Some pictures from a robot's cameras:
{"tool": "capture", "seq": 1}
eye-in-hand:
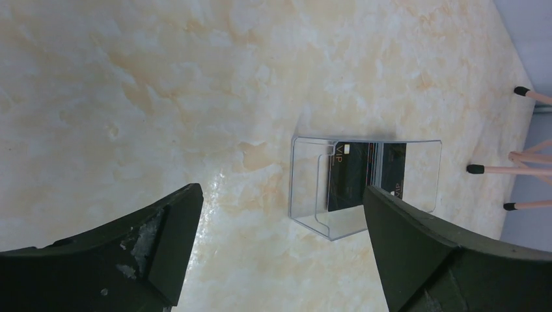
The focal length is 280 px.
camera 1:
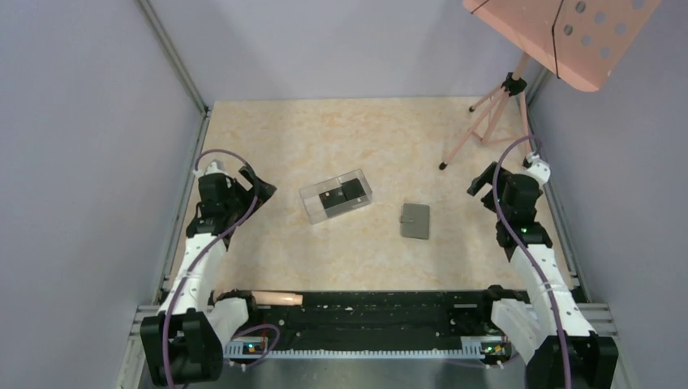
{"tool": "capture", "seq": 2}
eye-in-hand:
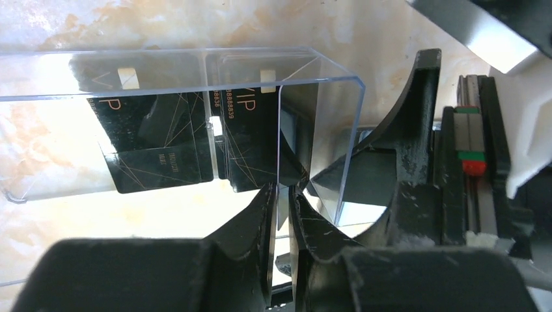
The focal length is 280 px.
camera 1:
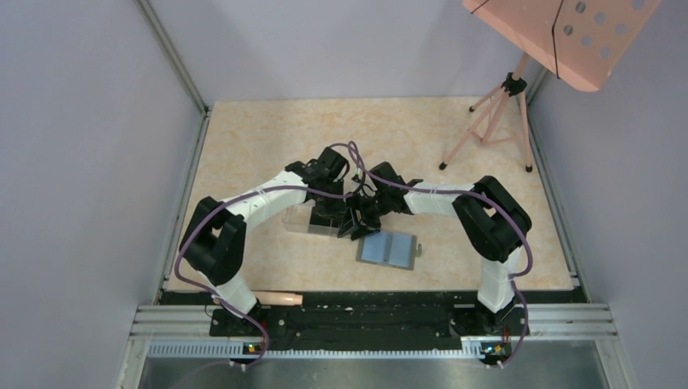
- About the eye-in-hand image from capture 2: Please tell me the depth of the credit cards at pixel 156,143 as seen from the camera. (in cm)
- 15.2 cm
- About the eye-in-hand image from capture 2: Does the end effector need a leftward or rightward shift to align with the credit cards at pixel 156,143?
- left
